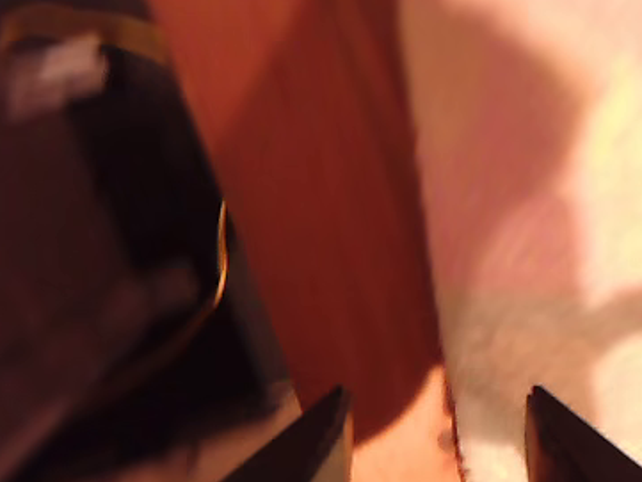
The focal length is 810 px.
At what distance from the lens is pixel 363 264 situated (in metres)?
0.219

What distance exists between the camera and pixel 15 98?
8.89 inches

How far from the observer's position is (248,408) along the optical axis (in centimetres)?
23.1

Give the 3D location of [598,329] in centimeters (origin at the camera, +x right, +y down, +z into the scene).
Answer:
(7.6, 2.4, 21.4)

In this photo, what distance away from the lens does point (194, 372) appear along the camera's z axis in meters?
0.231

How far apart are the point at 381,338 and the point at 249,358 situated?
0.123 feet

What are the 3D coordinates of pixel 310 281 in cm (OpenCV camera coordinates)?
(-0.3, 1.1, 22.0)

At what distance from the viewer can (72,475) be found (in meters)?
0.236

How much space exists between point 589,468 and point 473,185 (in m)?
0.126

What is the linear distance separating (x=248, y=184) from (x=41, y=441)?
0.302 feet

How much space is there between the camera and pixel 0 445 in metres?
0.237

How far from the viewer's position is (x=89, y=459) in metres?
0.236

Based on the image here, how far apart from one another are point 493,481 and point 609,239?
0.074 m

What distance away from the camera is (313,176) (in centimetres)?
21.9

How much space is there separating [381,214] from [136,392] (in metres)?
0.084

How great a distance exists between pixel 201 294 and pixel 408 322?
0.057 m

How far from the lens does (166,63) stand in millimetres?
222

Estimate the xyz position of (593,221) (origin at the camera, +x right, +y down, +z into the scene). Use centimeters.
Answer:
(7.4, -0.5, 21.3)
